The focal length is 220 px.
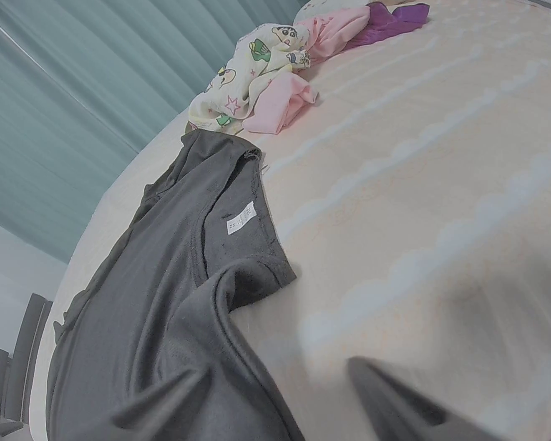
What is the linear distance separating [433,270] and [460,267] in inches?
0.52

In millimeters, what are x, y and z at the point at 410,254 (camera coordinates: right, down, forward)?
(68, 15, 97)

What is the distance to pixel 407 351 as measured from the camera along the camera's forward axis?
72 millimetres

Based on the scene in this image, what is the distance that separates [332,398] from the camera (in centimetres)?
7.5

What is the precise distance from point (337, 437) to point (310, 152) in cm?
20.5

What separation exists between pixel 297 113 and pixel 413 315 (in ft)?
0.822

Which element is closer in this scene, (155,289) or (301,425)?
(301,425)

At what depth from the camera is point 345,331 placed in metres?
0.092

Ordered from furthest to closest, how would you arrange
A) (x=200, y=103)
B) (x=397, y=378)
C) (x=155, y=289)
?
(x=200, y=103) > (x=155, y=289) > (x=397, y=378)

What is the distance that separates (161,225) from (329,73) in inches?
13.24

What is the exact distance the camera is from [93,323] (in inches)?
9.72

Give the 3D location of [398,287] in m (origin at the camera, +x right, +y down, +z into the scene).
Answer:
(0.059, 0.030, 0.091)

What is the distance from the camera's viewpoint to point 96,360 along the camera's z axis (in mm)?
186

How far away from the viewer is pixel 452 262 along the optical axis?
0.273 feet

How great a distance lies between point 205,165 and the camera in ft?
0.929

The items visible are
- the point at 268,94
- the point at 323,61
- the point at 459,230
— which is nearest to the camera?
the point at 459,230

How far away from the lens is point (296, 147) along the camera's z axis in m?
0.215

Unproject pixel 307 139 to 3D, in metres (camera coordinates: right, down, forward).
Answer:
(0.032, -0.082, 0.214)

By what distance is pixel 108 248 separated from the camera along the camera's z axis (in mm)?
405

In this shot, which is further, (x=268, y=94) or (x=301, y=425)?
(x=268, y=94)

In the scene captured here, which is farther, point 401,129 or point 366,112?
point 366,112

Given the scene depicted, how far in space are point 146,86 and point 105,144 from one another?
1.725ft

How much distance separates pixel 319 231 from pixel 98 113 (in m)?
1.814
